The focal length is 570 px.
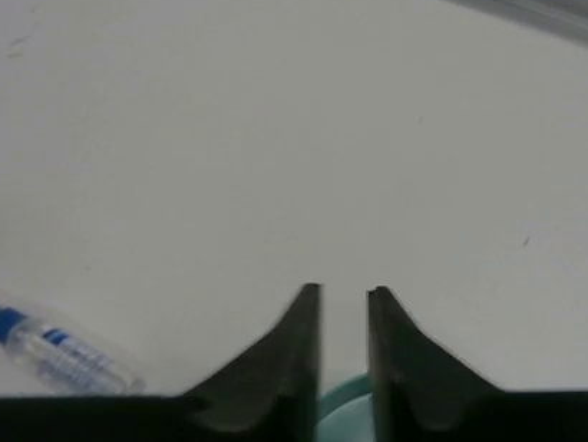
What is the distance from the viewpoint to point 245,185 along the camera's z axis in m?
0.45

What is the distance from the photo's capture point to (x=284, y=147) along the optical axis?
1.526ft

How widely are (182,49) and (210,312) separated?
0.807 feet

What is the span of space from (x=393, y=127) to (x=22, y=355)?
321 millimetres

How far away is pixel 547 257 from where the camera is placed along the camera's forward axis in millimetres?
412

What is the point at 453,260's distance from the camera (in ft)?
1.36

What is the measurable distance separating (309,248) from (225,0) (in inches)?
10.46

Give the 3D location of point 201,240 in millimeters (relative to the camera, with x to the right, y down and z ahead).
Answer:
(-68, 15, 434)

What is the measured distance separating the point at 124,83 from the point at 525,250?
36.2 centimetres

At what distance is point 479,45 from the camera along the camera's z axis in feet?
1.65

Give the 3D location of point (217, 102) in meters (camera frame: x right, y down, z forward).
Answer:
(-0.064, -0.101, 0.488)

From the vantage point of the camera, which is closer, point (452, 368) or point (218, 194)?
point (452, 368)

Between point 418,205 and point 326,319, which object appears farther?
point 418,205

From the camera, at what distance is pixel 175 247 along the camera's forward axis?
432 mm

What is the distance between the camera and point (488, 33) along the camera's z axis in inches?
20.02

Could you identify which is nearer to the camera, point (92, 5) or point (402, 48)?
point (402, 48)

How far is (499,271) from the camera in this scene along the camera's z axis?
40.9cm
